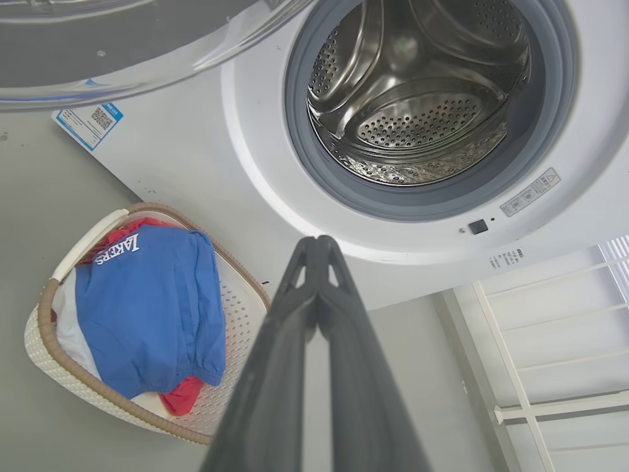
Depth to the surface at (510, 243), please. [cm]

around 47.2 centimeters

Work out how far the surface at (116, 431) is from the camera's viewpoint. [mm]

around 447 millimeters

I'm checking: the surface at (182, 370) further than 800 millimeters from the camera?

nope

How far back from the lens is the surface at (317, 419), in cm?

around 72.6 centimeters

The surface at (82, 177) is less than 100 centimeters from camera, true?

yep

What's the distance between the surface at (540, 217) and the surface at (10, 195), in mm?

around 748 millimeters

